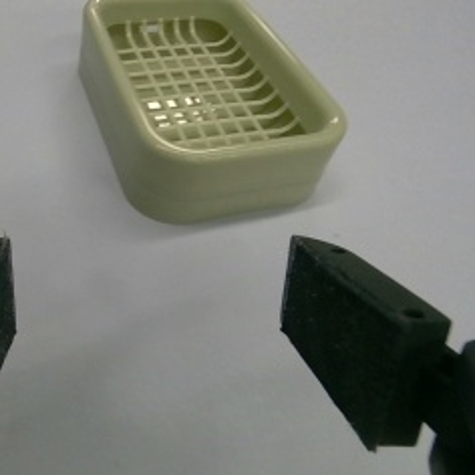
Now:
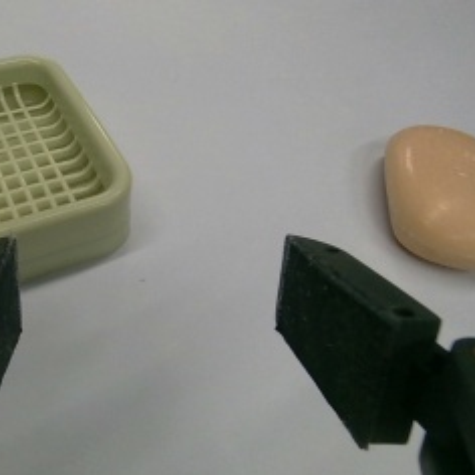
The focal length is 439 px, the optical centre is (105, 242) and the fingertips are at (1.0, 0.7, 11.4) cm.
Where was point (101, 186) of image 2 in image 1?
[301, 128]
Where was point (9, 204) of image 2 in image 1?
[200, 134]
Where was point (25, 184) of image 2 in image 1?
[214, 117]
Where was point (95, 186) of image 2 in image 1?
[292, 128]
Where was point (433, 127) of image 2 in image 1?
out of view
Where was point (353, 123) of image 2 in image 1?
out of view
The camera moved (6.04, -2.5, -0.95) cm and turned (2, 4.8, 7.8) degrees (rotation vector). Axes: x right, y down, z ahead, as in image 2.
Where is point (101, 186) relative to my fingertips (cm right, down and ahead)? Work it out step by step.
In image 1: (301, 128)
Lens distortion: small
With the camera's turn undone = (301, 128) rotated by (-2, -4.8, -7.8) degrees = (242, 125)
Disparity in x = 242 − 101 = 141 px
Pixels from centre = 242 − 105 = 137 px
Depth = (focal length × move right − pixels from centre × move ahead) ÷ disparity = (439 × 6.04 − 137 × (-0.95)) ÷ 141 = (2651.56 − (-130.15)) ÷ 141 = 2781.71 ÷ 141 = 19.7 cm
Right of the camera = (x − centre x) × depth ÷ focal length = (101 − 105) × 19.7 ÷ 439 = -0.2 cm
Down from the camera = (y − centre y) × depth ÷ focal length = (186 − 242) × 19.7 ÷ 439 = -2.5 cm
Offset = (right, down, depth) − fingertips = (-0.2, -2.5, 19.7) − (1.0, 0.7, 11.4) = (-1.2, -3.2, 8.3) cm
Between the fingers? no
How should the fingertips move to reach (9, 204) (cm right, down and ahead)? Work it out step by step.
In image 1: (200, 134)
Lens distortion: small
With the camera's turn undone = (200, 134) rotated by (-2, -4.8, -7.8) degrees = (148, 142)
Disparity in x = 148 − 9 = 139 px
Pixels from centre = 148 − 105 = 43 px
Depth = (focal length × move right − pixels from centre × move ahead) ÷ disparity = (439 × 6.04 − 43 × (-0.95)) ÷ 139 = (2651.56 − (-40.85)) ÷ 139 = 2692.41 ÷ 139 = 19.4 cm
Right of the camera = (x − centre x) × depth ÷ focal length = (9 − 105) × 19.4 ÷ 439 = -4.2 cm
Down from the camera = (y − centre y) × depth ÷ focal length = (204 − 242) × 19.4 ÷ 439 = -1.7 cm
Offset = (right, down, depth) − fingertips = (-4.2, -1.7, 19.4) − (1.0, 0.7, 11.4) = (-5.2, -2.4, 8.0) cm
Between the fingers? no
